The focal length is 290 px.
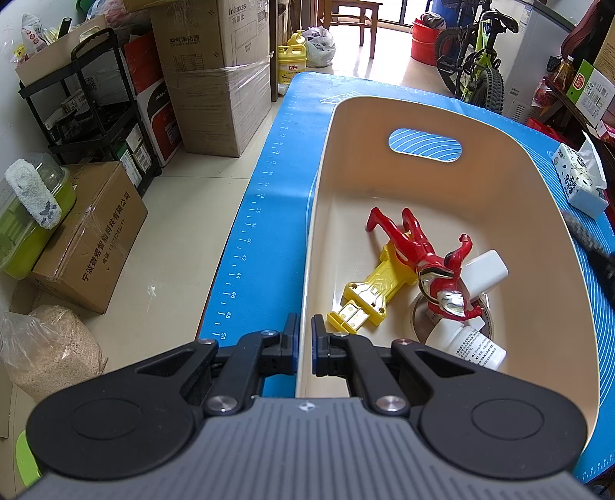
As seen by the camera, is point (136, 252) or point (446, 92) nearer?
point (136, 252)

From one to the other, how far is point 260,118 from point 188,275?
738 mm

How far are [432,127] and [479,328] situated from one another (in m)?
0.193

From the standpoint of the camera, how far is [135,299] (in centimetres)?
70.9

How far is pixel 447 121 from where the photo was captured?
239mm

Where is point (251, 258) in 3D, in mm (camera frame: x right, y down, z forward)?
(-56, 6, 278)

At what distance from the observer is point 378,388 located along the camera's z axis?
63 millimetres

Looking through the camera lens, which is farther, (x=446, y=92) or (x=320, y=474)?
(x=446, y=92)

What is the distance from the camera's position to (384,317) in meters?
0.236

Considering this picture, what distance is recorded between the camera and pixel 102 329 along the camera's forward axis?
2.132ft

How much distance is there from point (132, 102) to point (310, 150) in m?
0.747

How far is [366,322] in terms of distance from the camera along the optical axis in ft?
0.774

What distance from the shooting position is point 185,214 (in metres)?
0.876

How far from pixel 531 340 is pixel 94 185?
3.146 ft

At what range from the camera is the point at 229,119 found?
0.877 metres

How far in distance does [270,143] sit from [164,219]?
2.142ft

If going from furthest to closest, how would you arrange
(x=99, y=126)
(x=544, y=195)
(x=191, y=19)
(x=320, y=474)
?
(x=99, y=126), (x=191, y=19), (x=544, y=195), (x=320, y=474)

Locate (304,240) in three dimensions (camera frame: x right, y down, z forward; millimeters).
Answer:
(-5, -12, 291)

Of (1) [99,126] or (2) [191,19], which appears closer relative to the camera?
(2) [191,19]

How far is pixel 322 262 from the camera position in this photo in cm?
25.8

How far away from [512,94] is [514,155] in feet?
4.649

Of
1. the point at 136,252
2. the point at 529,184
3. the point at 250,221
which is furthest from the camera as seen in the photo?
the point at 136,252

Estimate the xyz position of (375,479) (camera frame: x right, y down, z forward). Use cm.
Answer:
(1.1, 3.7, 3.5)
